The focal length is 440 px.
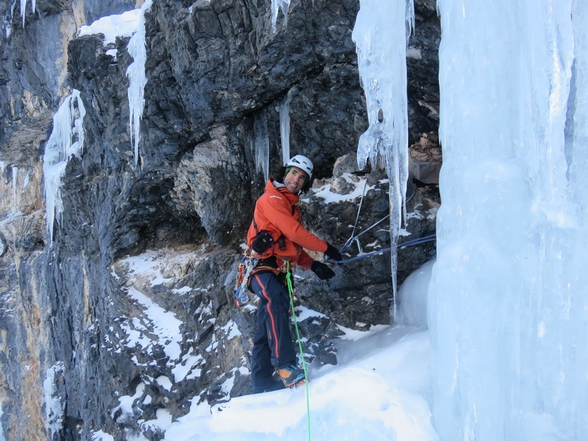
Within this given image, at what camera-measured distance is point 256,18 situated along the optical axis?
5.03 metres

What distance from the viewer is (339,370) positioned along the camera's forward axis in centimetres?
341

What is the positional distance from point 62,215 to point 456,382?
29.5 ft

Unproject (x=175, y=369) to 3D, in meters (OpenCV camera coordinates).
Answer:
(-1.70, 2.13, 6.25)

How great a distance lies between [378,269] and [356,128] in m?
1.91

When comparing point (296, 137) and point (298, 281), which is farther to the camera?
point (296, 137)

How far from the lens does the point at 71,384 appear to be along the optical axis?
28.9 feet

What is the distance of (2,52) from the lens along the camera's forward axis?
10.0 m

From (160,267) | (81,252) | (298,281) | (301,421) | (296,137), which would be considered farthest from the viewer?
(81,252)

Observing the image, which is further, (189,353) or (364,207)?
(189,353)

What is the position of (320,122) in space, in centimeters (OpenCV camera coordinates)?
(34, -130, 577)

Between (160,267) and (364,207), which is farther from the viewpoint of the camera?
(160,267)

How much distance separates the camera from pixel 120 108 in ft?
23.2

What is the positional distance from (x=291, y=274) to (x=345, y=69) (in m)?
2.51

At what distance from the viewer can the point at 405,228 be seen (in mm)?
4512

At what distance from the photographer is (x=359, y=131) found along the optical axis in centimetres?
550

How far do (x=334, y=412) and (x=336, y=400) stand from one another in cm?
9

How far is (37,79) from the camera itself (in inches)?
393

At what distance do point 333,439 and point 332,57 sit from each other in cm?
394

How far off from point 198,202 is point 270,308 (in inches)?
147

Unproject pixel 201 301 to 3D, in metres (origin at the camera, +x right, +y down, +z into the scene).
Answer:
(-1.42, 1.24, 6.68)

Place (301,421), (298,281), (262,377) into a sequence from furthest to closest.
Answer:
(298,281) → (262,377) → (301,421)

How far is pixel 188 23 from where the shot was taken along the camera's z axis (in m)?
5.44
